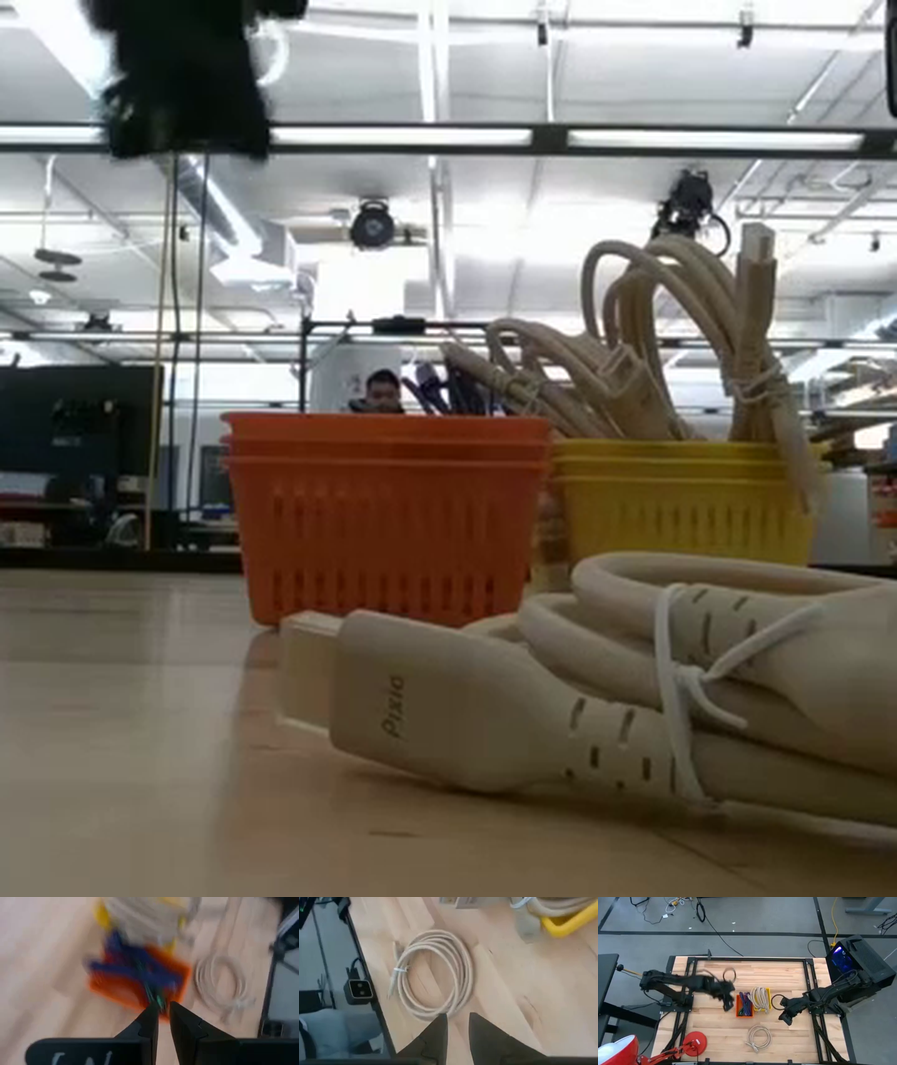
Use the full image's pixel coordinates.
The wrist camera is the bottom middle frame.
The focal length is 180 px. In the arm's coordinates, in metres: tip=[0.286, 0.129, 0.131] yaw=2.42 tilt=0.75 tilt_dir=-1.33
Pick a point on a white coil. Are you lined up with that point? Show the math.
White coil: at (431, 974)
Spot straight below the gripper: (521, 1009)
Gap right in the image ≈ -0.138 m
Gap up in the image ≈ 0.051 m
Image right, in the arm's axes = (cos(yaw), sin(yaw)) = (cos(2.42), sin(2.42)) = (-0.751, 0.661)
Image up, in the arm's axes = (-sin(yaw), cos(yaw)) = (-0.661, -0.751)
Move = gap right × image right + gap up × image up = -0.138 × (-0.751, 0.661) + 0.051 × (-0.661, -0.751) = (0.070, -0.130) m
Target = tip + move = (0.286, 0.129) + (0.070, -0.130) = (0.356, -0.001) m
Distance to move = √(0.070² + (-0.130)²) = 0.148 m
Lined up (within 0.02 m)? 0.148 ≥ 0.02, so no
